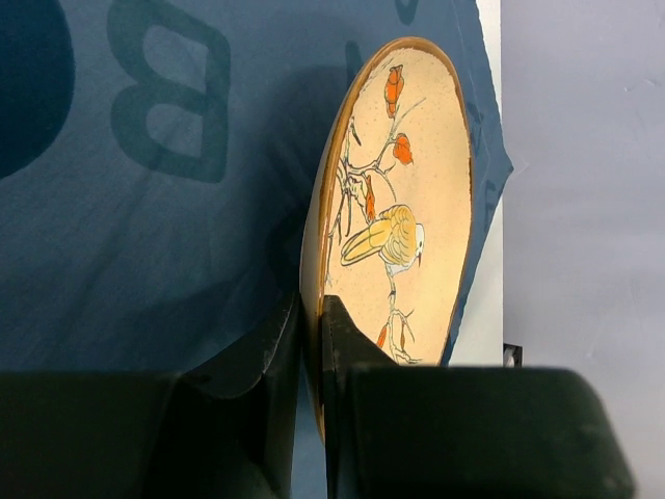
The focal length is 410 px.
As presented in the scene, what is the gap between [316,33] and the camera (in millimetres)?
189

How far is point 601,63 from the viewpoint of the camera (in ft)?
1.470

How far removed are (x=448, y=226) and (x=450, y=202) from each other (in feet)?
0.052

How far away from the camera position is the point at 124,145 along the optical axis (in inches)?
4.82

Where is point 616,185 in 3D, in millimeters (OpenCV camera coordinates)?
(348, -85, 483)

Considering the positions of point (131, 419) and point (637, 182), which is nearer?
point (131, 419)

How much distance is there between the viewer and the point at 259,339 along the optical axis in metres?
0.098

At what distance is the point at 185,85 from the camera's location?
0.137 meters

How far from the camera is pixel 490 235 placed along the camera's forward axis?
1.548 feet

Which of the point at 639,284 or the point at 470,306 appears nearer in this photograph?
the point at 470,306

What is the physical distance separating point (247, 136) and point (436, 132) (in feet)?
0.385

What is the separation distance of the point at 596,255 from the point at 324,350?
1.783 feet

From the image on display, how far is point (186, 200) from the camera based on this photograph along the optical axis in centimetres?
14.2

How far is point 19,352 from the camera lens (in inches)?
4.14

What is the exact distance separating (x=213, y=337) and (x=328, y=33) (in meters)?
0.152

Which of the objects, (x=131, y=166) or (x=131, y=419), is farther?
(x=131, y=166)

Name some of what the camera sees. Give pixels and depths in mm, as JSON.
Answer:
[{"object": "cloth", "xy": [156, 208], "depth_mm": 133}]

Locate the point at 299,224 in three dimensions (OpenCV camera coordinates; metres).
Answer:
(-0.013, -0.015, 0.192)
